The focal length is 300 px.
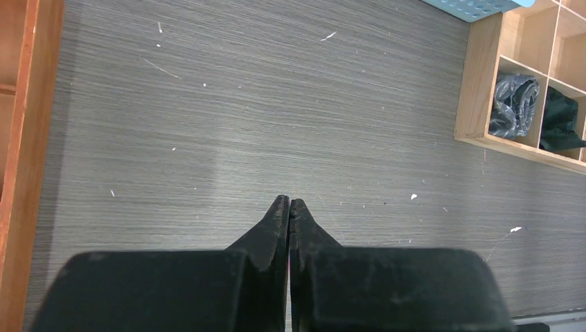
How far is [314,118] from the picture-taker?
0.354 m

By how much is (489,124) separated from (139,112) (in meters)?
0.430

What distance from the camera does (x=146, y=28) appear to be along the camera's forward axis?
0.285 metres

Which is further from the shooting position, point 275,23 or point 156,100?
point 275,23

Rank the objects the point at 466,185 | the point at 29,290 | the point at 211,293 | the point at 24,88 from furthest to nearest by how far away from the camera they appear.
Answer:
the point at 466,185
the point at 29,290
the point at 24,88
the point at 211,293

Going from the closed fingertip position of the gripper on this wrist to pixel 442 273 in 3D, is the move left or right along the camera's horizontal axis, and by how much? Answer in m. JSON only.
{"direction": "right", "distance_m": 0.019}

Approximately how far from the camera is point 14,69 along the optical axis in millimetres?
247

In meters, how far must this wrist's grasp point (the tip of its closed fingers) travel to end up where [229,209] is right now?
0.187

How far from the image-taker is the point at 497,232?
0.483 m

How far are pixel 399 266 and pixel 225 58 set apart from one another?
1.044ft

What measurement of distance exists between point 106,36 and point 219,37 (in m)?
0.104

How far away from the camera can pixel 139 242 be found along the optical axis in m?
0.292

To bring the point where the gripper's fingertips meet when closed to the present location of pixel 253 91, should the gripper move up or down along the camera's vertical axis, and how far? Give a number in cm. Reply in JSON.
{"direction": "up", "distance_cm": 10.1}

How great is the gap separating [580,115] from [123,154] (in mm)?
652

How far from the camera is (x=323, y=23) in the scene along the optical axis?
35.3 cm

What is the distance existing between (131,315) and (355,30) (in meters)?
0.397

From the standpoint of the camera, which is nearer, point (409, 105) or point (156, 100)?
point (156, 100)

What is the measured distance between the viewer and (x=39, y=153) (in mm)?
248

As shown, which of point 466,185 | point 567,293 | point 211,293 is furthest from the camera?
point 567,293

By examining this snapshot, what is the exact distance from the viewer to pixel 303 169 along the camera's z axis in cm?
35.2

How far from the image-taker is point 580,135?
0.469 meters

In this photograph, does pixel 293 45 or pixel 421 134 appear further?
pixel 421 134

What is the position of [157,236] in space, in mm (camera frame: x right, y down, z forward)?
(-135, 68, 297)

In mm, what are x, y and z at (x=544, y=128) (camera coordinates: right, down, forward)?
(375, -59, 440)

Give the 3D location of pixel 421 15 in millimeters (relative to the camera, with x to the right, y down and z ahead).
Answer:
(176, -208, 405)

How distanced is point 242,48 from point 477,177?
0.394 meters

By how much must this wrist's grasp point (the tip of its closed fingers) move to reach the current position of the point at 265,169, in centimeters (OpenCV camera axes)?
(-2.9, -1.7, 18.5)
